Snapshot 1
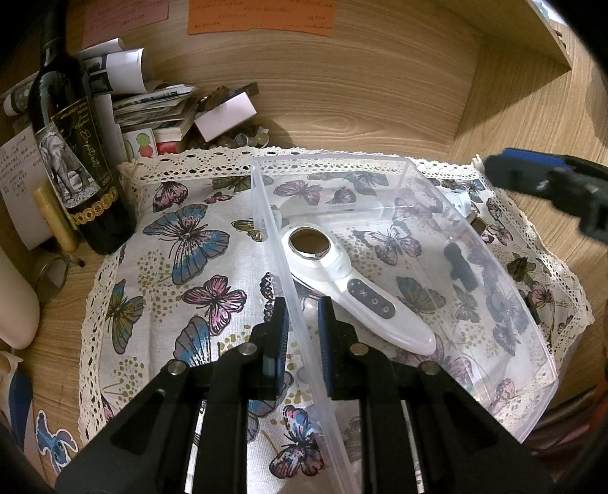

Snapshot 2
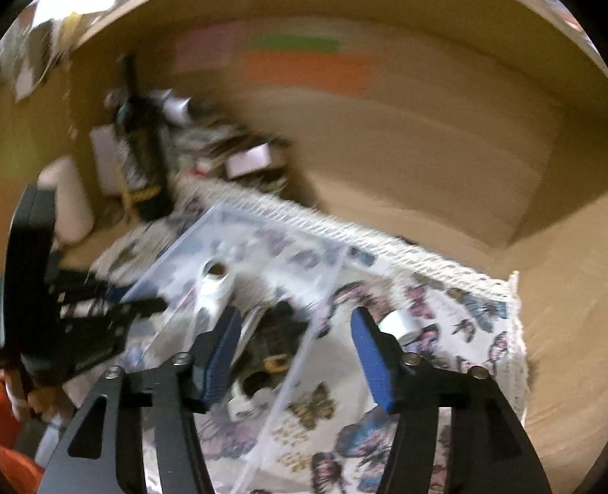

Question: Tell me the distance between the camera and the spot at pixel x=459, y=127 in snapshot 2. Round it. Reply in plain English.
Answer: From the look of it, the spot at pixel x=459, y=127 in snapshot 2 is 10 in from the camera.

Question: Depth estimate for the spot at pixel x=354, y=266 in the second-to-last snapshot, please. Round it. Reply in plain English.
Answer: From where the picture was taken, the spot at pixel x=354, y=266 in the second-to-last snapshot is about 8 in away.

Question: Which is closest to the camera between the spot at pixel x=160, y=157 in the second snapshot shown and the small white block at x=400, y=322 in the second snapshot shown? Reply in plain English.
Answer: In the comparison between the spot at pixel x=160, y=157 in the second snapshot shown and the small white block at x=400, y=322 in the second snapshot shown, the closer to the camera is the small white block at x=400, y=322 in the second snapshot shown.

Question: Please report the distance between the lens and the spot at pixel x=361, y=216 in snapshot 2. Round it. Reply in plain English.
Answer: The image puts the spot at pixel x=361, y=216 in snapshot 2 at a depth of 16 in.

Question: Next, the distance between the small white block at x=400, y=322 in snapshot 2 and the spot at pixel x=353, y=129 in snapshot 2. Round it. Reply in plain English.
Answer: The distance of the small white block at x=400, y=322 in snapshot 2 from the spot at pixel x=353, y=129 in snapshot 2 is about 11 in.

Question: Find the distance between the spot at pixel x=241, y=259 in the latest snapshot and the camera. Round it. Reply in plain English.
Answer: The spot at pixel x=241, y=259 in the latest snapshot appears at a camera distance of 12 in.

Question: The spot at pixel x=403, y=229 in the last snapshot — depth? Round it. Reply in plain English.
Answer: The estimated depth of the spot at pixel x=403, y=229 in the last snapshot from the camera is 16 in.

